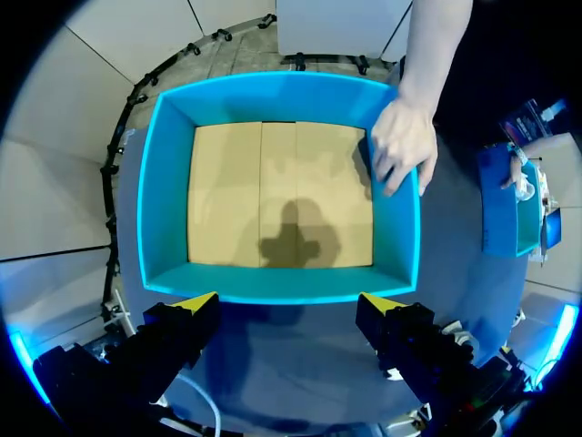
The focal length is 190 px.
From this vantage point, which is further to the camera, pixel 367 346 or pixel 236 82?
pixel 367 346

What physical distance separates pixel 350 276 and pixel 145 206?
32.0 cm

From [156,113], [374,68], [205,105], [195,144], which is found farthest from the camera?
[374,68]

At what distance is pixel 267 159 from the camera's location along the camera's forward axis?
33.9 cm

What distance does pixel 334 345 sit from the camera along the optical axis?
34.5 centimetres

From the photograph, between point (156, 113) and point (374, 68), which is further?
point (374, 68)

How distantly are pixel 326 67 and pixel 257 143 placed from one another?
1.367 meters

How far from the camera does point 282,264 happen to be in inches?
13.32

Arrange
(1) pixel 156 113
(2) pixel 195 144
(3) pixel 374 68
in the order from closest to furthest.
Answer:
(1) pixel 156 113 < (2) pixel 195 144 < (3) pixel 374 68

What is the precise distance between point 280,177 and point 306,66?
1390mm

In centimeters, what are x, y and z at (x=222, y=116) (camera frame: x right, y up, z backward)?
(-12.7, 20.1, -30.7)

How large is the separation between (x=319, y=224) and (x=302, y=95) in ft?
0.729

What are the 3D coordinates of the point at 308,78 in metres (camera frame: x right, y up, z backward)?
(0.027, 0.200, -0.212)

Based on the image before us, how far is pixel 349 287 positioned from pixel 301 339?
198 millimetres

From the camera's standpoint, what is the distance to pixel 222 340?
1.124 feet

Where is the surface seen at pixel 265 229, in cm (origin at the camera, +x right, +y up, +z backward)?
(-4.4, -1.2, -33.9)

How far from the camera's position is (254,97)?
258 millimetres

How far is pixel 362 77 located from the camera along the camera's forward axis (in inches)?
44.41

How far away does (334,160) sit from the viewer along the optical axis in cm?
33.9

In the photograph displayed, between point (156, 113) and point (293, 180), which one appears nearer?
point (156, 113)

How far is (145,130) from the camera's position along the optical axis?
13.47 inches

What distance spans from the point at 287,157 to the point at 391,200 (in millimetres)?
196

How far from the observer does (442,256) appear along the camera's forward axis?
0.348m
